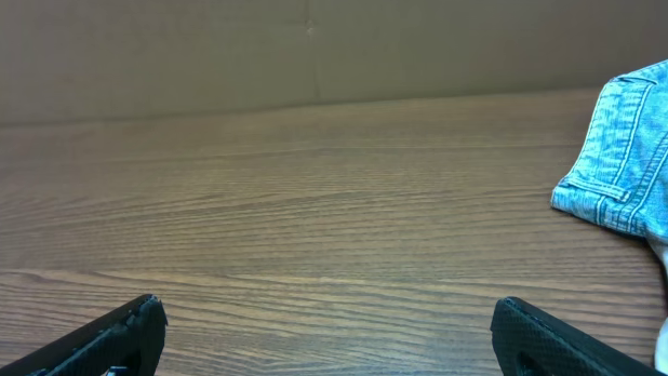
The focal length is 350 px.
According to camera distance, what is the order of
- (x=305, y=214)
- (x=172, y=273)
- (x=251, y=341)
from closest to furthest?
(x=251, y=341) → (x=172, y=273) → (x=305, y=214)

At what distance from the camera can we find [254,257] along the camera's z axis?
12.74 inches

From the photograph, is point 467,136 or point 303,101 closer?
point 467,136

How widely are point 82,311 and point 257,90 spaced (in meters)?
0.425

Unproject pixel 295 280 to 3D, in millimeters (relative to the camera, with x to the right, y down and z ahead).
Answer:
(-33, 78, 296)

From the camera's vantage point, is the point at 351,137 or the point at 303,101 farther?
the point at 303,101

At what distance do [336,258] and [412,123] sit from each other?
0.275m

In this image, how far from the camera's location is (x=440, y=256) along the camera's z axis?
29.9 cm

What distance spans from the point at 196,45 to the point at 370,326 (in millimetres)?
522

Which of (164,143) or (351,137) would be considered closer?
(351,137)

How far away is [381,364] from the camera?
22.9 centimetres

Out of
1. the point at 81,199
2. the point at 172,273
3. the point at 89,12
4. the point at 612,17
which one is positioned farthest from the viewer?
the point at 89,12

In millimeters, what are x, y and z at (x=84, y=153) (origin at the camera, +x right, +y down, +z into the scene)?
(-409, -56, 563)

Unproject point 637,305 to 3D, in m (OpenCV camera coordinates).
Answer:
(0.207, 0.080, 0.242)

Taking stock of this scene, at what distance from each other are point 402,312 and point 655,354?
14.7 centimetres

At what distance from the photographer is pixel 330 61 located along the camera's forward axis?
0.560m

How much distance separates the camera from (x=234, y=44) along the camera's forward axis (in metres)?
0.558

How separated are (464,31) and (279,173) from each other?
342 millimetres

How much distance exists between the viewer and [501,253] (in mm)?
293

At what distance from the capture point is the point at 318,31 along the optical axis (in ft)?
1.748

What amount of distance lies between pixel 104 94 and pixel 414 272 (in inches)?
25.90

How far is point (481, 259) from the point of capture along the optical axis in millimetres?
290

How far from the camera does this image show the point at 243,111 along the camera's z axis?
2.049 feet
